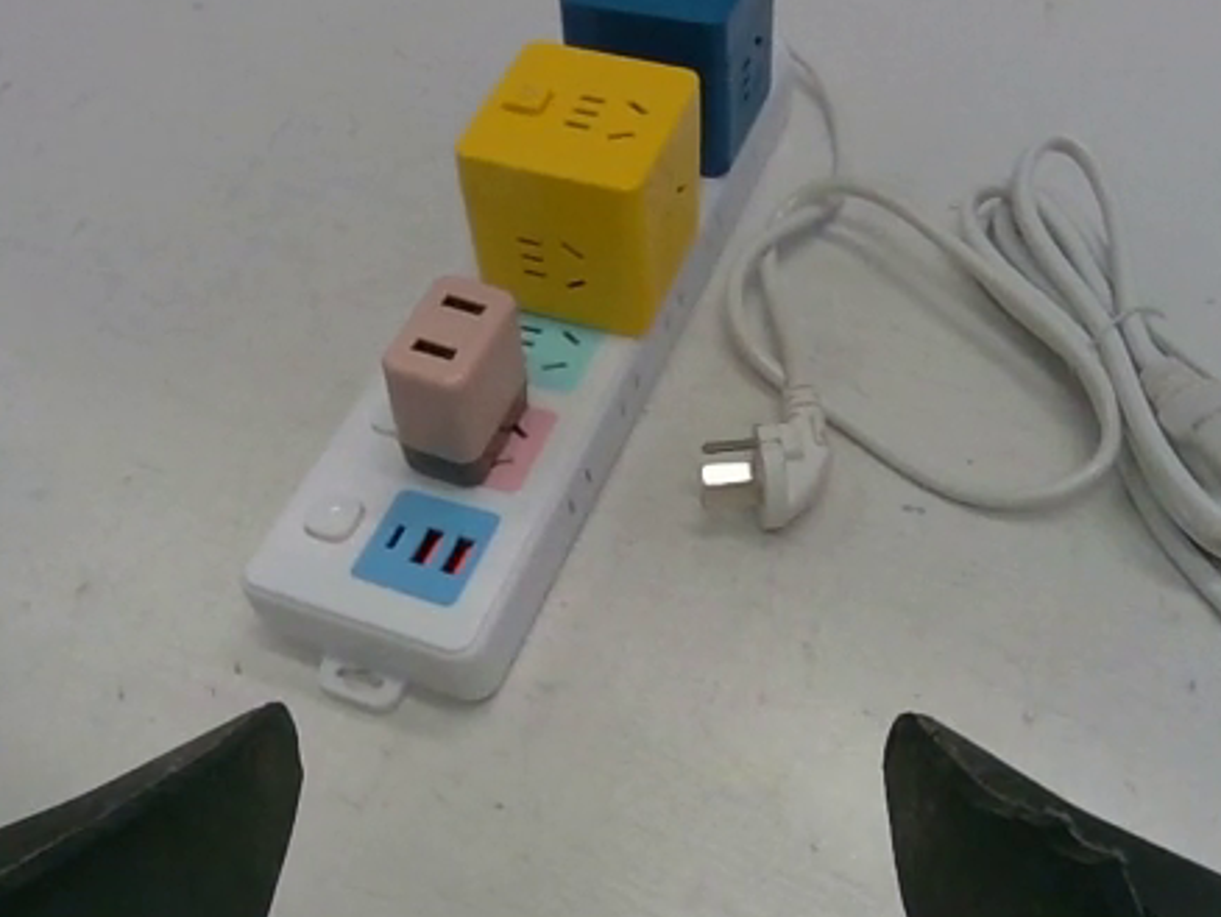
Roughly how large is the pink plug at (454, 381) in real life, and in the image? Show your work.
Physical span ≈ 5.8 cm
Opposite edges: (454, 277), (454, 483)
Span in the image = 483 − 277 = 206 px
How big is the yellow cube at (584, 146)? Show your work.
Physical span ≈ 8.0 cm
Opposite edges: (553, 317), (602, 54)
Span in the image = √((602 − 553)² + (317 − 54)²) = 268 px
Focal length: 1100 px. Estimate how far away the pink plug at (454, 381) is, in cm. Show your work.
Distance from the camera = focal length × physical span ÷ span in the image = 1100 × 5.8 ÷ 206 = 31.0 cm
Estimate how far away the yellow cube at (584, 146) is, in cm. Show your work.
Distance from the camera = focal length × physical span ÷ span in the image = 1100 × 8.0 ÷ 268 = 32.8 cm
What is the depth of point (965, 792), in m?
0.115
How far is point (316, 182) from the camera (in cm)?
45.8
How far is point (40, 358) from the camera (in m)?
0.415
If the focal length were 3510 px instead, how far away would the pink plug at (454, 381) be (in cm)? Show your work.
Distance from the camera = focal length × physical span ÷ span in the image = 3510 × 5.8 ÷ 206 = 98.8 cm
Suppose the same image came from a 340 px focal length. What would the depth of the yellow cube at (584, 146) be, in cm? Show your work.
Distance from the camera = focal length × physical span ÷ span in the image = 340 × 8.0 ÷ 268 = 10.1 cm
